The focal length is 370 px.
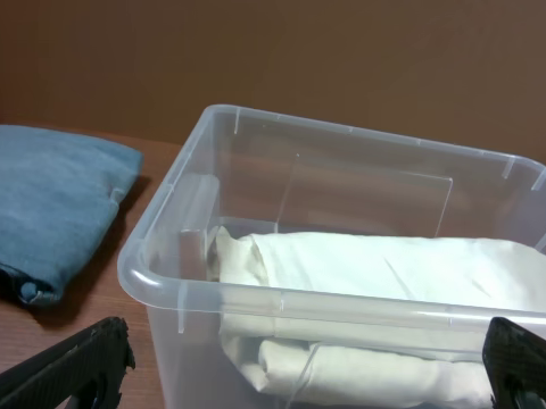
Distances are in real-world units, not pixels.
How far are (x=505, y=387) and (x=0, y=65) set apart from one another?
70.1cm

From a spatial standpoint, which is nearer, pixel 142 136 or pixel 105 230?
pixel 105 230

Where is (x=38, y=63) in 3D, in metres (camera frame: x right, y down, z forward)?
(-0.334, -0.203, 0.562)

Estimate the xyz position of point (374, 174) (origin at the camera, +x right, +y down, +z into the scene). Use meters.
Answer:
(0.116, -0.034, 0.412)

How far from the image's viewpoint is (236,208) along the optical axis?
0.445 meters

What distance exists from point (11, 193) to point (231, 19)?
343 mm

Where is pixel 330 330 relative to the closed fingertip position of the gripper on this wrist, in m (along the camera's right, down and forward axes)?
(0.021, 0.032, 0.095)

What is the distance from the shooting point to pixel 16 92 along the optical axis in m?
0.587

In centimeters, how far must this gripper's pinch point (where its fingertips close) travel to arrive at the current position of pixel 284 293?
7.7

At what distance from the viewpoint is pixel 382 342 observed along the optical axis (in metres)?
0.191

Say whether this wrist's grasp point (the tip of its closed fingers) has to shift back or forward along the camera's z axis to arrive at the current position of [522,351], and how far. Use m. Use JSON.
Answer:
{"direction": "back", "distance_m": 0.022}

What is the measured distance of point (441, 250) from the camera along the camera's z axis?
1.181 ft

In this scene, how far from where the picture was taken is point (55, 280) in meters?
0.284

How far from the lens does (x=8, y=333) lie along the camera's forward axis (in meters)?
0.282

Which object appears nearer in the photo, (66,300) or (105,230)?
(66,300)

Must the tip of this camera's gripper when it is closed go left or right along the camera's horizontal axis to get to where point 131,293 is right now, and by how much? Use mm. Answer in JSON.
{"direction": "left", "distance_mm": 69}

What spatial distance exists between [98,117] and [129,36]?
0.452ft

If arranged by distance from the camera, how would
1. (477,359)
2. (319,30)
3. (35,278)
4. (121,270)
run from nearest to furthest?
(121,270) → (477,359) → (35,278) → (319,30)

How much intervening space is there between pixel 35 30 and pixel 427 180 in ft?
1.835

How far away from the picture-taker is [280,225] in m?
0.444

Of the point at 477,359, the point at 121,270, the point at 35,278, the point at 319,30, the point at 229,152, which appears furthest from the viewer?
the point at 319,30

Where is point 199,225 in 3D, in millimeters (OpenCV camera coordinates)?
(-54, 16, 285)

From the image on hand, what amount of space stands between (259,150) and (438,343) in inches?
10.66

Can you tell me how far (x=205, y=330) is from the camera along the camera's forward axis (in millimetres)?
189

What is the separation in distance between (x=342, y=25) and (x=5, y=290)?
0.485 m

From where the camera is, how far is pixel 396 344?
193mm

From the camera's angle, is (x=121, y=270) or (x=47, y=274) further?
(x=47, y=274)
